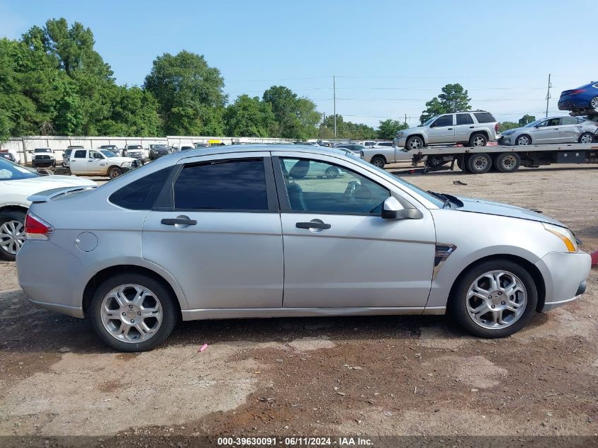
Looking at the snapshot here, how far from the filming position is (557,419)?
2.96 metres

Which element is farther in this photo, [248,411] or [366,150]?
[366,150]

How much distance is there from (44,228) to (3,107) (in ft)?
164

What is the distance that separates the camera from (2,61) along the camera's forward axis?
4560 centimetres

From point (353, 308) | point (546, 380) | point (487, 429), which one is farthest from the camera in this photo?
point (353, 308)

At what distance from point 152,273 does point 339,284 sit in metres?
1.57

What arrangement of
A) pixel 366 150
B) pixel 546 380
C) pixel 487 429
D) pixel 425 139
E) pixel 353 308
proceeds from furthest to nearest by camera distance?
pixel 366 150 → pixel 425 139 → pixel 353 308 → pixel 546 380 → pixel 487 429

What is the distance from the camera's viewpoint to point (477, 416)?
119 inches

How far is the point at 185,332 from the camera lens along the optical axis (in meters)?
4.43

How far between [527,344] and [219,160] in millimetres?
3070

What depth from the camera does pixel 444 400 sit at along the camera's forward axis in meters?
3.21

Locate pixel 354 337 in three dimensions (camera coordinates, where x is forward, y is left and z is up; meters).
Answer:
(4.20, -0.49, -1.01)

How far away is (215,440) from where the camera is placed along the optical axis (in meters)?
2.84

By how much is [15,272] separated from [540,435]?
6663mm

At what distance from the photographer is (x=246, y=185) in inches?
161

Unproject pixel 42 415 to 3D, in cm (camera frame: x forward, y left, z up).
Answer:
(316, 170, -127)

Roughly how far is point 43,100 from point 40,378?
2191 inches

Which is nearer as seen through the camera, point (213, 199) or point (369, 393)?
point (369, 393)

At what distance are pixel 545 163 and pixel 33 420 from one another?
22003 mm

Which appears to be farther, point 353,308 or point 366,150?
point 366,150

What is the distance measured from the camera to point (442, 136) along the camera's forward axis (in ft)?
70.7

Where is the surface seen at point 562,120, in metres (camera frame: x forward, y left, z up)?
(21.65, -11.97, 4.70)

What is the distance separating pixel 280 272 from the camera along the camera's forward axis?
3.95 meters
